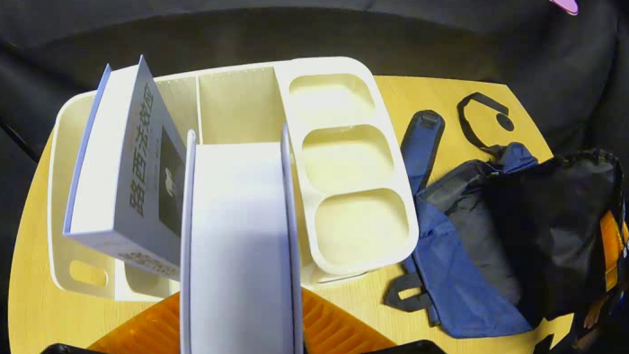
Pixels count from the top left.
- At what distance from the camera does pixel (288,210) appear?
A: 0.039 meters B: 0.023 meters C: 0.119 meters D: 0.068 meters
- C
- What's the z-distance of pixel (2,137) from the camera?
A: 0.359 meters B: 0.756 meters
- A
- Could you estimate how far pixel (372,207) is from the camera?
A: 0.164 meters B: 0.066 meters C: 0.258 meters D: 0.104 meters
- C
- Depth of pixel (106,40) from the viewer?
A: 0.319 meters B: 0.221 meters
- A
